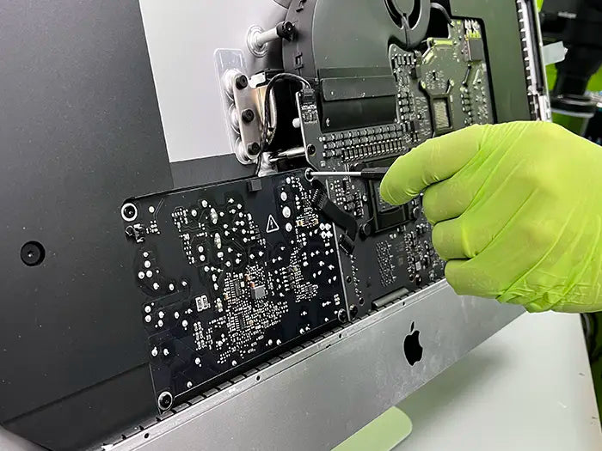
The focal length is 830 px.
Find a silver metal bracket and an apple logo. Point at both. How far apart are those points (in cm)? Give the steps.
Silver metal bracket: pixel (239, 105), depth ~ 60.4 cm
Apple logo: pixel (413, 346), depth ~ 65.8 cm
Gap in the image plane ~ 22.7 cm
Depth gap = 65.8 - 60.4 = 5.4 cm
Straight-line distance = sqrt(gap in the image plane**2 + depth gap**2) = sqrt(22.7**2 + 5.4**2) = 23.3 cm
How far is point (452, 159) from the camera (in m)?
0.534
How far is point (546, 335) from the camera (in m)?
0.841
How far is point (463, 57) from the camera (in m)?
0.757
